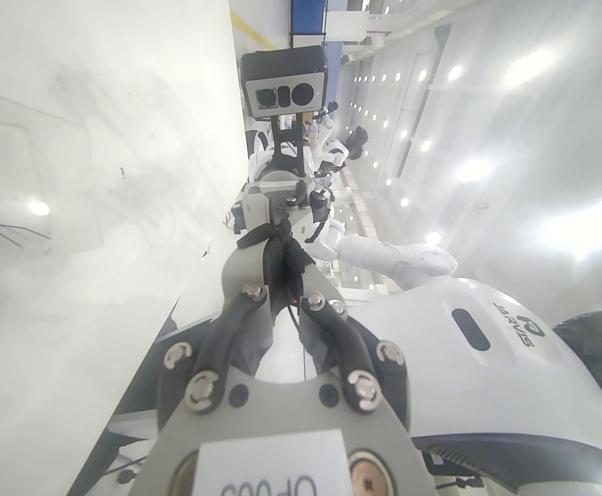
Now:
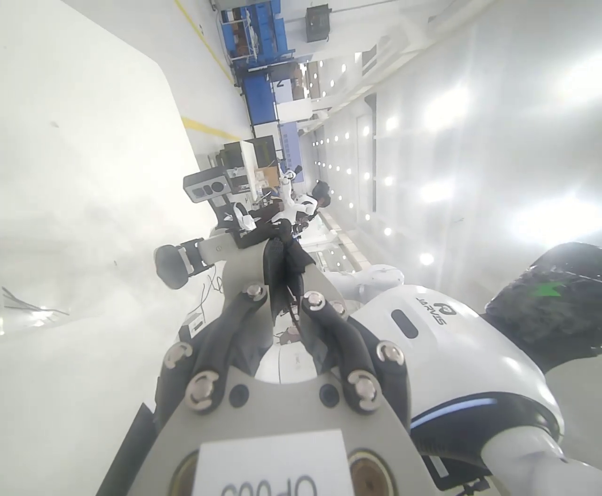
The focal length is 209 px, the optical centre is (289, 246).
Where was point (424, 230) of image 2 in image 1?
[443, 209]
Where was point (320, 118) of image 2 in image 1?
[373, 45]
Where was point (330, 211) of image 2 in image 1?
[351, 166]
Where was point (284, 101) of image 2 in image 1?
[336, 9]
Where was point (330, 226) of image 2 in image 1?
[347, 182]
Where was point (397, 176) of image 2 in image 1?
[438, 141]
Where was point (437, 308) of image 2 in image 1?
[519, 321]
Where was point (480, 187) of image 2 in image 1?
[525, 176]
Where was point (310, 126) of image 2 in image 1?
[357, 53]
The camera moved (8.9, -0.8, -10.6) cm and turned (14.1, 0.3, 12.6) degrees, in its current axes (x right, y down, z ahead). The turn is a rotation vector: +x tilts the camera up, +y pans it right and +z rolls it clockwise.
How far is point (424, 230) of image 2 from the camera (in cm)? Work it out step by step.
Match in image 1: (443, 209)
Lens distortion: small
Without the rotation = (443, 209) rotated by (-14.1, -0.3, -12.6) degrees = (431, 229)
Parallax in x = 431 - 424 = 7 px, too small to triangulate
Depth by eye ≈ 491.4 cm
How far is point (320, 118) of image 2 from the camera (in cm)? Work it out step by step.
Match in image 1: (373, 45)
Lens distortion: small
Without the rotation = (373, 45) rotated by (-14.1, -0.3, -12.6) degrees = (324, 116)
Parallax in x = 324 - 320 = 4 px, too small to triangulate
Depth by eye ≈ 622.8 cm
